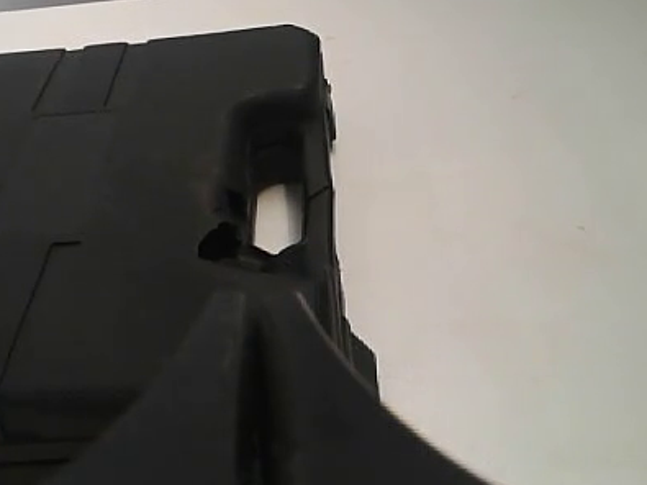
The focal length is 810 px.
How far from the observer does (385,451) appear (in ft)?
0.251

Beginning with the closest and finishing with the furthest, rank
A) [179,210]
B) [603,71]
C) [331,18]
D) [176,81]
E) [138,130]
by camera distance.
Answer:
[179,210] → [138,130] → [176,81] → [603,71] → [331,18]

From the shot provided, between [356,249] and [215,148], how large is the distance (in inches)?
3.38

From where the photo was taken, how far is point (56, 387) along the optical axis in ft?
0.873

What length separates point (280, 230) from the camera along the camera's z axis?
41.4 cm

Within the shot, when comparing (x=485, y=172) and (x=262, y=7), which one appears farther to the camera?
(x=262, y=7)

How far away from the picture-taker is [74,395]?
0.868 ft

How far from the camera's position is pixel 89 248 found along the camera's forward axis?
0.319 metres

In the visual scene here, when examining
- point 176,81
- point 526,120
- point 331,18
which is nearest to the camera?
point 176,81

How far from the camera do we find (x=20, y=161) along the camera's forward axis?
37.3cm

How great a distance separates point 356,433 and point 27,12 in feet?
2.138

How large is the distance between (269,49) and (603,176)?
0.617 feet

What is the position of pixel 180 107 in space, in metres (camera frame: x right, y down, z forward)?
(-0.072, -0.069, 0.403)

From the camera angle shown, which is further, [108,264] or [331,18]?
[331,18]

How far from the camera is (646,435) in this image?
0.317 meters

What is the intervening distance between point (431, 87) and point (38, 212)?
27.0 centimetres

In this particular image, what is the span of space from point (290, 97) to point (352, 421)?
340 millimetres

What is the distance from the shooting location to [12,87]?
0.434 meters

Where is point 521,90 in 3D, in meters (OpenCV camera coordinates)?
(0.120, -0.093, 0.502)

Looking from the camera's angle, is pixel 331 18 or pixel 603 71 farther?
pixel 331 18

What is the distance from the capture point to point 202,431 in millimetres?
79

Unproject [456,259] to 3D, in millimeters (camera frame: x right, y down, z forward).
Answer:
(62, 8, 391)

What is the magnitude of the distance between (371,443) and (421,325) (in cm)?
28.6
